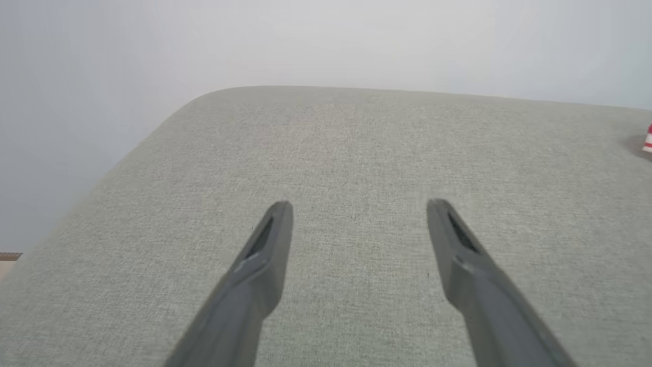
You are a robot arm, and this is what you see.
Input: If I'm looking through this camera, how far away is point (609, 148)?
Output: 31.8 centimetres
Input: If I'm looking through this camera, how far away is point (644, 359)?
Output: 17.8 centimetres
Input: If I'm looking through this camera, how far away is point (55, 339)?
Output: 22.9 centimetres
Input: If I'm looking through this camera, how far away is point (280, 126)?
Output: 40.0 centimetres
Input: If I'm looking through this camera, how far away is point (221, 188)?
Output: 31.7 centimetres
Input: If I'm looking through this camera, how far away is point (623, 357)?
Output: 18.1 centimetres
